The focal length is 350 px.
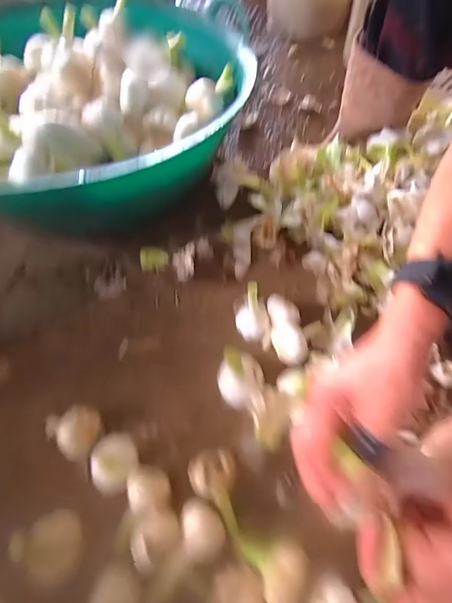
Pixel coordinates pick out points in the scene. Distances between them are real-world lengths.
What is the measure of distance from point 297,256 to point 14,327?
386mm

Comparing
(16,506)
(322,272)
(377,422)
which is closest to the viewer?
(377,422)

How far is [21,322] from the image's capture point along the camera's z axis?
1.616 feet

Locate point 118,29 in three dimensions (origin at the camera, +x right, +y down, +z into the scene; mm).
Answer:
(-167, -426, 519)

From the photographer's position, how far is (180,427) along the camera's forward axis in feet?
1.384

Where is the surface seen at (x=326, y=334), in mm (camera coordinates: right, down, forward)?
(131, 40, 450)

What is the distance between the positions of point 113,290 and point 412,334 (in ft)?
1.300

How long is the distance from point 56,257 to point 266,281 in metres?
0.297

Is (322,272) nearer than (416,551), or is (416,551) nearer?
(416,551)

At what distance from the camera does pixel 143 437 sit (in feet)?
1.377

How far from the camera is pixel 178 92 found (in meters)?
0.513

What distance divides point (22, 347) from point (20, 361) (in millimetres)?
18

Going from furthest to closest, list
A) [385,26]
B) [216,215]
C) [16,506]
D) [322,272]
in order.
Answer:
1. [216,215]
2. [322,272]
3. [16,506]
4. [385,26]

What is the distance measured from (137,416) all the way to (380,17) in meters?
0.525

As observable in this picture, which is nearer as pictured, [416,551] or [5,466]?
[416,551]

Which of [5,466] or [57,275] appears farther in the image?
[57,275]

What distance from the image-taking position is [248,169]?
602mm

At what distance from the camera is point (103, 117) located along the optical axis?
465 millimetres

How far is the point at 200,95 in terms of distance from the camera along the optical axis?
494mm

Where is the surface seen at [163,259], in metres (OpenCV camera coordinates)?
(-0.087, -0.063, 0.509)

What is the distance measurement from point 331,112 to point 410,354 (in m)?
0.668

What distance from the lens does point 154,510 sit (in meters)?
0.364

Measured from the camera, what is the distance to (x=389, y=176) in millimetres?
470
